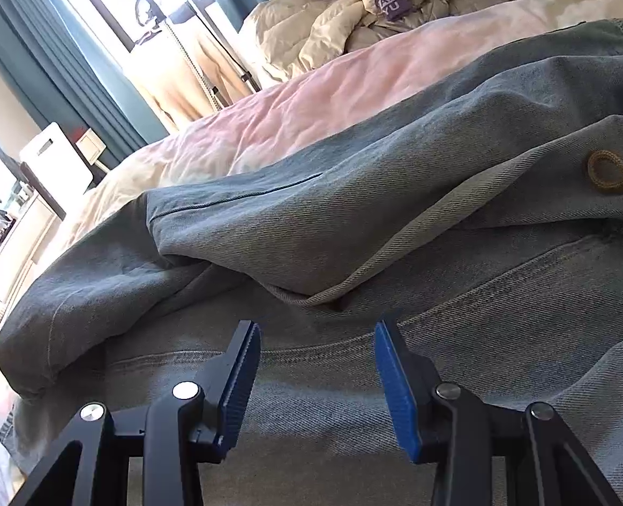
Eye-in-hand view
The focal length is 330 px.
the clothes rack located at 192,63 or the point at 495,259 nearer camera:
The point at 495,259
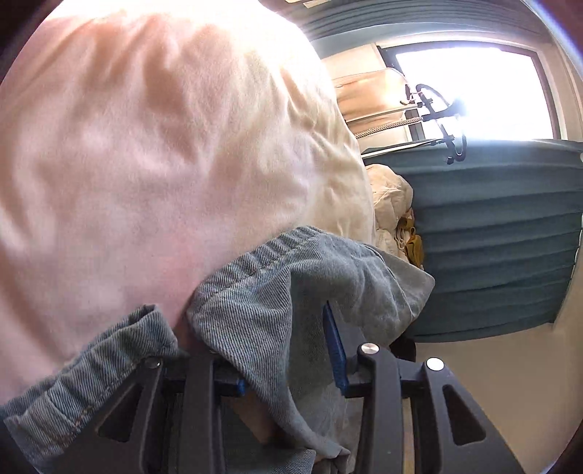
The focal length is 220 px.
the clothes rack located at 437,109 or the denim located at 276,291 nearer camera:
The denim
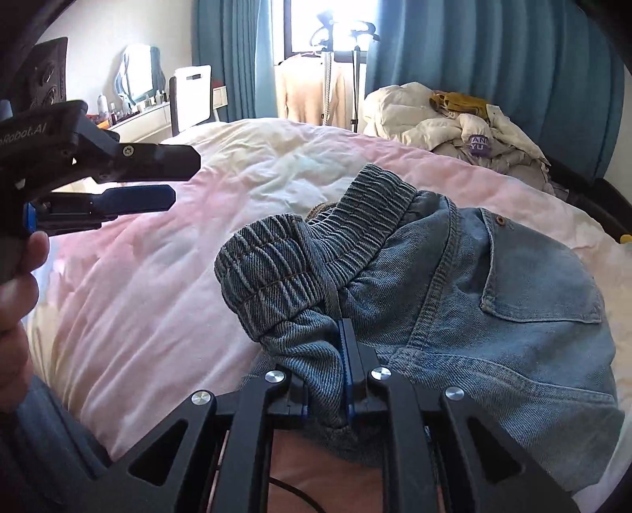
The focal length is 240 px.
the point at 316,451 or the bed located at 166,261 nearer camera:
The point at 316,451
